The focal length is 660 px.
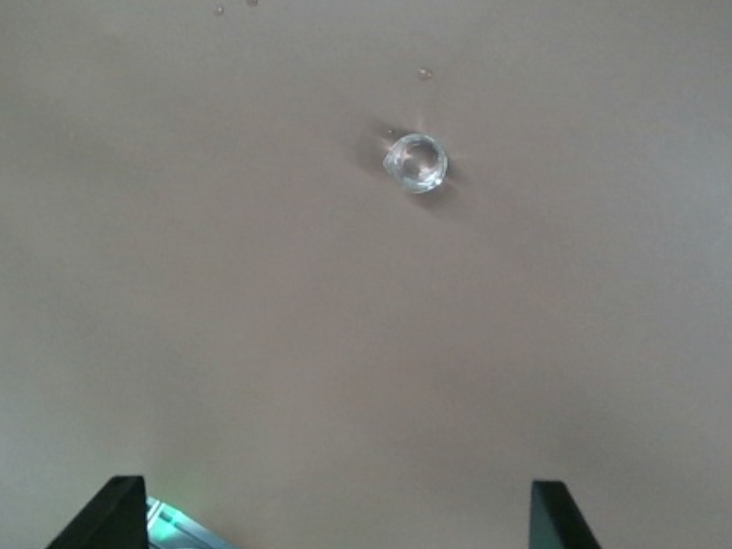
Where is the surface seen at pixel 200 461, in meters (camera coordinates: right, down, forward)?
(-0.175, 0.199, 0.707)

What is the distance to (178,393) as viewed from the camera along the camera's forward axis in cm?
69.1

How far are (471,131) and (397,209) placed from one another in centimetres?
9.9

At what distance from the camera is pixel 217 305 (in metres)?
0.661

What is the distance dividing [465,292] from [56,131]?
424mm

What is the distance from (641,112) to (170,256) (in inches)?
18.19

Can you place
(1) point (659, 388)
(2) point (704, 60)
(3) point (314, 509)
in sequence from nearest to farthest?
(2) point (704, 60), (1) point (659, 388), (3) point (314, 509)

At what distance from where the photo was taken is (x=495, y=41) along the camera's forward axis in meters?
0.565

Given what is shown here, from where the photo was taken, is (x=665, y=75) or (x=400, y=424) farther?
(x=400, y=424)

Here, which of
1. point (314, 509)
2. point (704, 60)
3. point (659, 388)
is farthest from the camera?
point (314, 509)

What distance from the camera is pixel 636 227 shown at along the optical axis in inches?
23.16

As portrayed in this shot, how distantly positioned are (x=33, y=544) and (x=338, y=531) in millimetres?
356

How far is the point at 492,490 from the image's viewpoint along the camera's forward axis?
0.671 m

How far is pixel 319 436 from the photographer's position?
68.1 cm

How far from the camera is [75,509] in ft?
2.437

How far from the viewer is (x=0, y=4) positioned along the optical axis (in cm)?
61.6

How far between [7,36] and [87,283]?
248 mm

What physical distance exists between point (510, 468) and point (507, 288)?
0.617 ft

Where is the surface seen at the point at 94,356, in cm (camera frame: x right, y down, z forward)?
(-28.3, 8.5, 69.3)

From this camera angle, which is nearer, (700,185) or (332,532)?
(700,185)

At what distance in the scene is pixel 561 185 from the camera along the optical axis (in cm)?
58.8

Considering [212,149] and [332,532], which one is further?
[332,532]

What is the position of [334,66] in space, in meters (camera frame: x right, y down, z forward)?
(-0.028, -0.188, 0.590)
